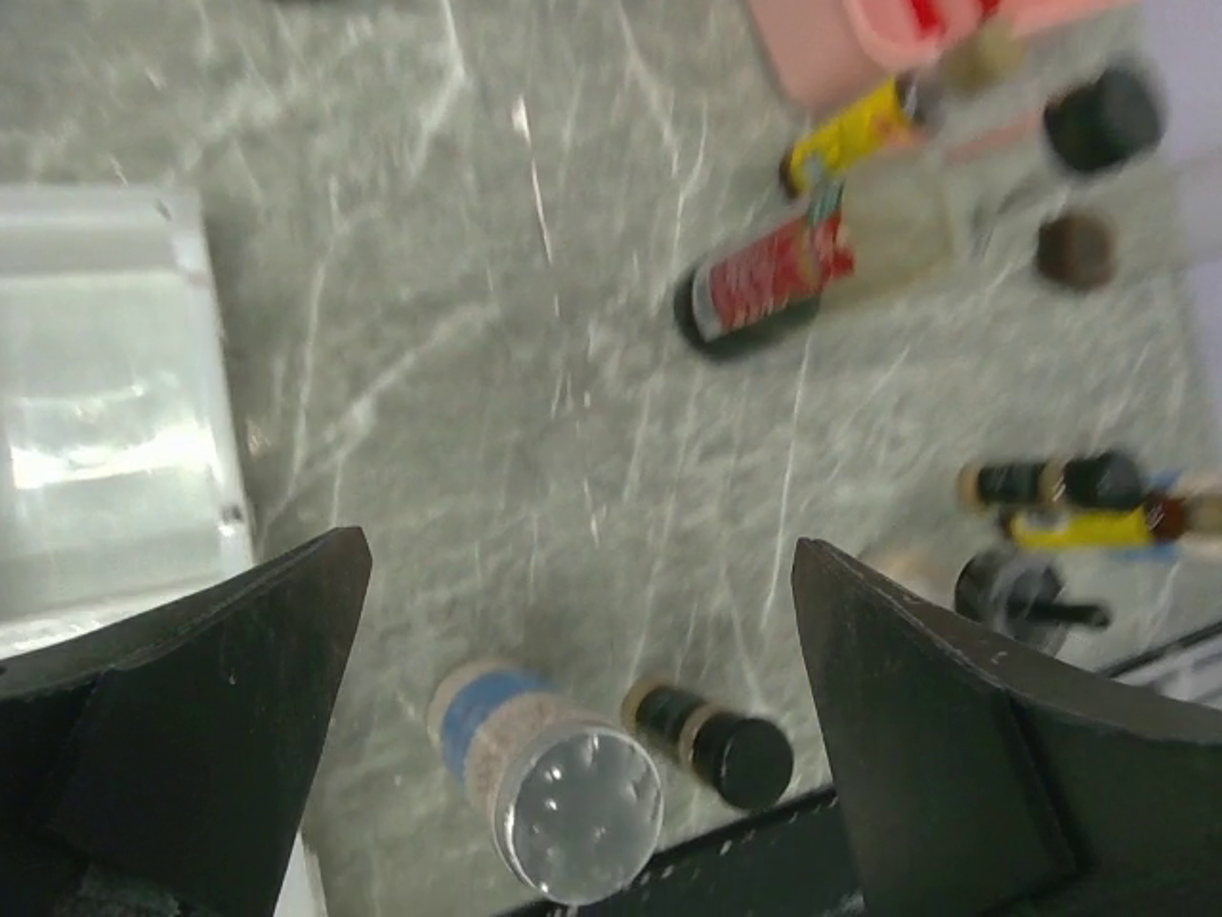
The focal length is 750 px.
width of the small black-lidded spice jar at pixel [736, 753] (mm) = 34
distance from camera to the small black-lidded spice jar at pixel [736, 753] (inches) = 13
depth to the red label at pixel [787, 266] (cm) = 34
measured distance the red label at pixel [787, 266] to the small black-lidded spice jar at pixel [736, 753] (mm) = 217
